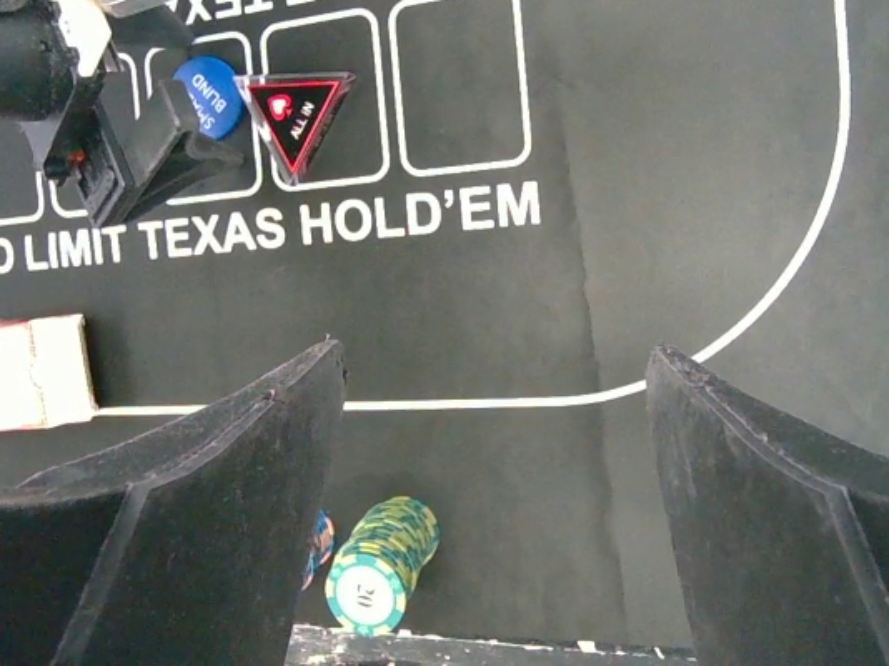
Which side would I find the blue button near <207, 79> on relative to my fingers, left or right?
Left
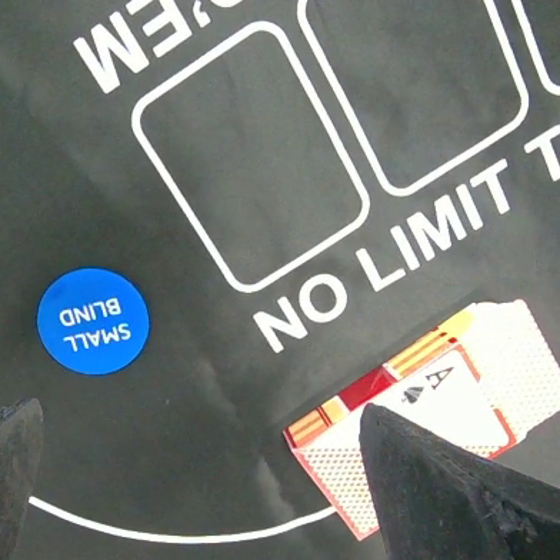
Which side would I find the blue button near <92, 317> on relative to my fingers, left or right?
Left
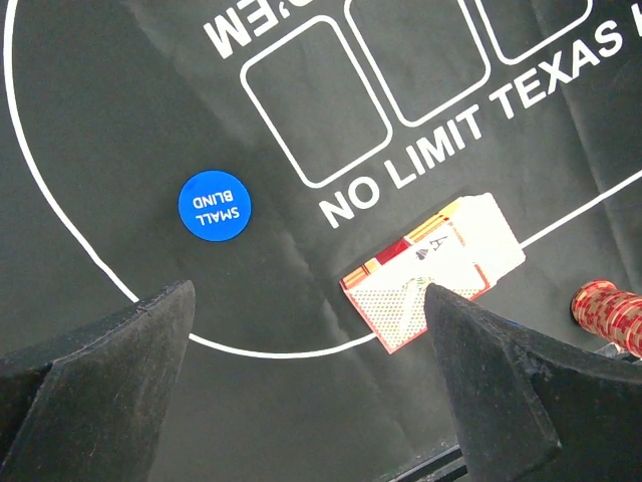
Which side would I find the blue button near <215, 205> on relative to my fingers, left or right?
Left
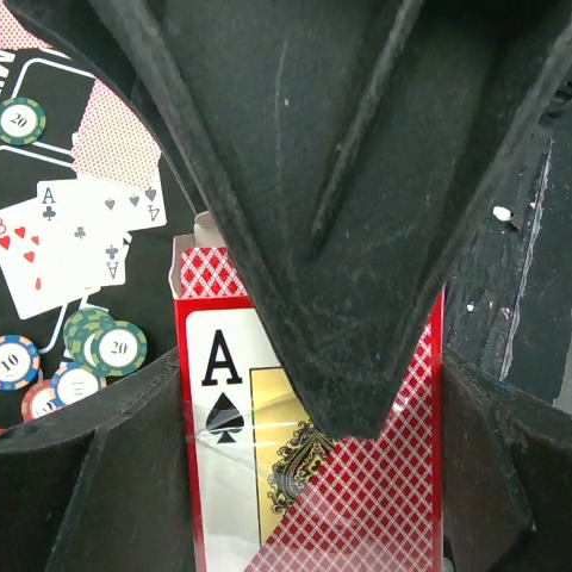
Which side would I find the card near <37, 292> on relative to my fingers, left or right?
Left
